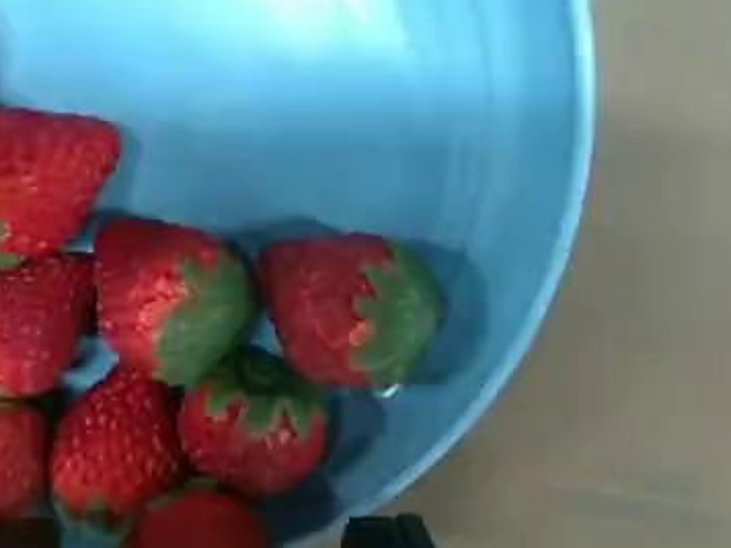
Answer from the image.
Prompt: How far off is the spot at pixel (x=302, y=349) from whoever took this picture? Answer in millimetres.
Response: Roughly 153 mm.

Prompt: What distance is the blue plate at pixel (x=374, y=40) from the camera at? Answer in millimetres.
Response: Roughly 160 mm.

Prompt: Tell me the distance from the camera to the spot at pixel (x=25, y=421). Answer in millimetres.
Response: Roughly 159 mm.

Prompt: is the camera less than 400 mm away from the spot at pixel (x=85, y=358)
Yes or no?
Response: Yes.

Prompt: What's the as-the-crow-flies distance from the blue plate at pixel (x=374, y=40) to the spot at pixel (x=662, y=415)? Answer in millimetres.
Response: Roughly 109 mm.

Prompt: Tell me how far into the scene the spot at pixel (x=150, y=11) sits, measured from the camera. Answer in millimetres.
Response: Roughly 157 mm.

